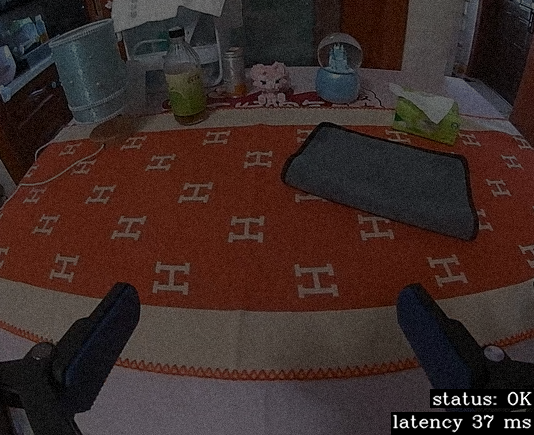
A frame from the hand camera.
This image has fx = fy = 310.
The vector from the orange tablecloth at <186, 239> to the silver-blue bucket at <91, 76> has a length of 351mm.
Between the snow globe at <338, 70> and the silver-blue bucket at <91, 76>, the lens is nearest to the silver-blue bucket.
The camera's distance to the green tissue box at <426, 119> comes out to 501mm.
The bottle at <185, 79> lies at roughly 520mm from the camera.
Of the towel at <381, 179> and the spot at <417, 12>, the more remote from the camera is the spot at <417, 12>.
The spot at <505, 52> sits 2062mm from the camera.
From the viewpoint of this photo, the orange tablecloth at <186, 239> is 402mm away.
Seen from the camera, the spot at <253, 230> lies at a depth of 408mm.
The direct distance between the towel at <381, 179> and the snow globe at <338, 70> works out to 294mm.
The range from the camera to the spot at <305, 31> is 775mm.
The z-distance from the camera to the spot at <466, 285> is 325mm.
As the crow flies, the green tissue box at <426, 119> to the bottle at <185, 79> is 459mm.
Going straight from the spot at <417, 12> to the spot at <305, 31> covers 339mm.
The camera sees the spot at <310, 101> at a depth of 641mm.
